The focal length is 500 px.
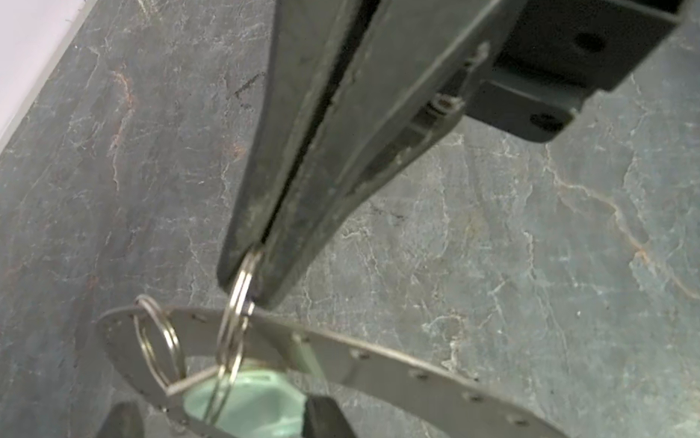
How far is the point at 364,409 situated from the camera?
376 millimetres

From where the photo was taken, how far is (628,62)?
12.2 centimetres

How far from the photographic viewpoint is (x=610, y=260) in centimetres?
41.6

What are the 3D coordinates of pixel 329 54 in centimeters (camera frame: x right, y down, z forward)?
(-0.4, -2.8, 9.2)

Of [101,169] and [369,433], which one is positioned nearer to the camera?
[369,433]

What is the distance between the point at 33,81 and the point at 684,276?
2.204 ft

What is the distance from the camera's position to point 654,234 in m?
0.423

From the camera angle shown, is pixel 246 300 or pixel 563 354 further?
pixel 563 354

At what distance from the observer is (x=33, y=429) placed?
0.377m

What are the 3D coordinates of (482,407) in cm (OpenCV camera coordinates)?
(2.3, 3.3, 11.4)

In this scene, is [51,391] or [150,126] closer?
[51,391]

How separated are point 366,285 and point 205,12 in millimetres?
393

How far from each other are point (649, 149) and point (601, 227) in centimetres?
7.7

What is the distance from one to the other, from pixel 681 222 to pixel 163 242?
1.283ft

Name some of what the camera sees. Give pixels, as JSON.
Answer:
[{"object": "key ring", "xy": [232, 336]}]

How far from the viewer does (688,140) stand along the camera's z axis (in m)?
0.456

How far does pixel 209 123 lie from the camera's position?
508 millimetres

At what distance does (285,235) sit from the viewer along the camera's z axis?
94 millimetres
